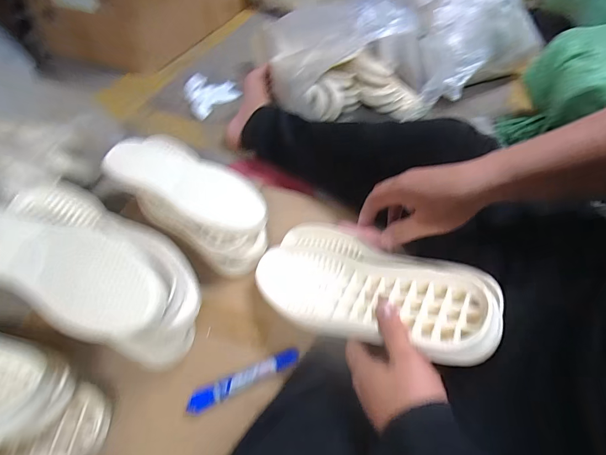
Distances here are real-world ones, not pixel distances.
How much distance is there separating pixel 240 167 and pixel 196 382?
1.244ft

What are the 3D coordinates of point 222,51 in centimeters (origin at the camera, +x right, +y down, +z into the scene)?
(-23.8, -52.3, 104.2)

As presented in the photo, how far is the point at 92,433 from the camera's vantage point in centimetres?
37.5

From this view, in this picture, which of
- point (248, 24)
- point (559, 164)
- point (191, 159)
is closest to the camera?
point (559, 164)

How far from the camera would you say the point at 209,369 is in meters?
0.44

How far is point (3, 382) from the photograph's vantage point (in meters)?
0.34

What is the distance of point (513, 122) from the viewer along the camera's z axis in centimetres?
80.9

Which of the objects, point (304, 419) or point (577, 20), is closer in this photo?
point (304, 419)

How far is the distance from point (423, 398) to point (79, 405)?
1.186 ft

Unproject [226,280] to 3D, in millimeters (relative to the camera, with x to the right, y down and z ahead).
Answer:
(-111, 77, 505)

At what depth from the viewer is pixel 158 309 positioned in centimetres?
34.3

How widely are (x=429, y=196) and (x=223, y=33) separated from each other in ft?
3.27

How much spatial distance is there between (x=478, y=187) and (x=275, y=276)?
26.4cm

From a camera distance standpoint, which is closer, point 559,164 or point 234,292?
point 559,164

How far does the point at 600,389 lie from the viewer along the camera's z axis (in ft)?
0.79

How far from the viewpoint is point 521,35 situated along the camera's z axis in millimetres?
860

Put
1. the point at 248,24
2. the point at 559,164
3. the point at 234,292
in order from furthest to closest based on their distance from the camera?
1. the point at 248,24
2. the point at 234,292
3. the point at 559,164

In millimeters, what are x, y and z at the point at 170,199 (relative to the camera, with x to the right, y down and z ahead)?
(-190, -40, 503)

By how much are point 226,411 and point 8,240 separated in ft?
1.03

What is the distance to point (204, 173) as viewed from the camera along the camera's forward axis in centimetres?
53.5

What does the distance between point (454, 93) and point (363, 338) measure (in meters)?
0.67

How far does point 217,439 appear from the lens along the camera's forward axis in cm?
39.4

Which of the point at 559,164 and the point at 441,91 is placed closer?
the point at 559,164
